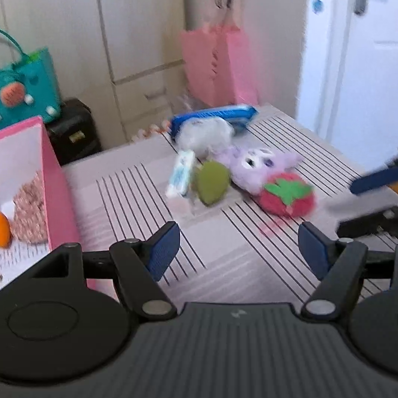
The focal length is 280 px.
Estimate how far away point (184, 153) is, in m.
0.348
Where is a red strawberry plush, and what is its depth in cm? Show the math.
Location: (288, 194)
Endpoints: (275, 214), (302, 179)
Size in the image = √((302 - 275)² + (214 - 179)²) = 44 px
Real size ≈ 5.1 cm
Distance from the camera = focal length × real size / size in the image = 280 × 5.1 / 44 = 32.5 cm
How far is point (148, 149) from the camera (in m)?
0.423
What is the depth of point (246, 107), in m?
0.399
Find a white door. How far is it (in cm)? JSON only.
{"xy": [383, 43], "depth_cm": 74.6}
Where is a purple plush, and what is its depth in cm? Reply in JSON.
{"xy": [260, 165], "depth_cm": 33.8}
